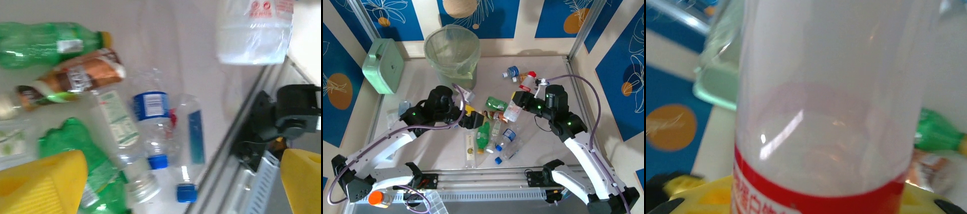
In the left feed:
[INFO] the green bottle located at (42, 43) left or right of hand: left
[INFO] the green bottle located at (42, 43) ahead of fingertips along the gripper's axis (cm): 21.5
